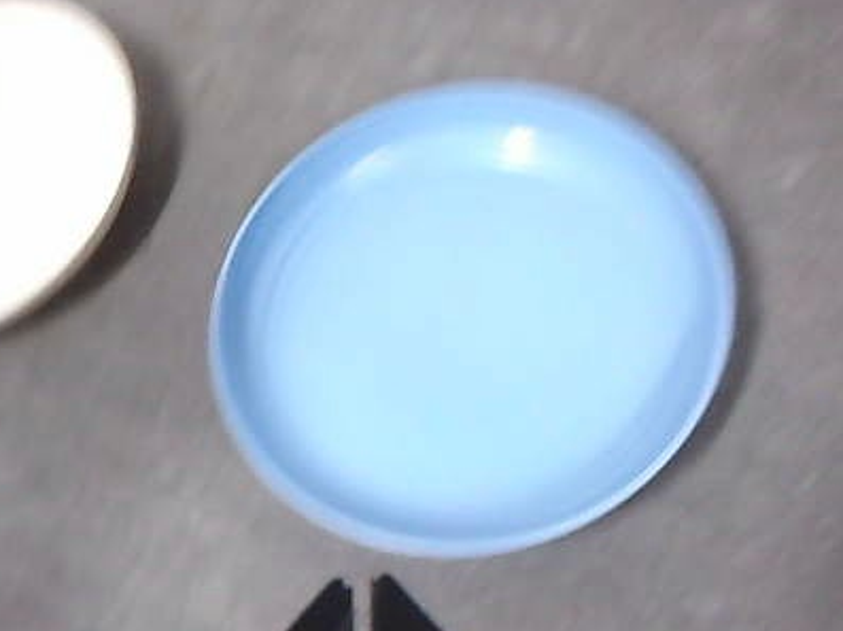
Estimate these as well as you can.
- width across the blue plate @ (474, 307): 8 in
- the blue plate @ (474, 307) camera distance: 15 in
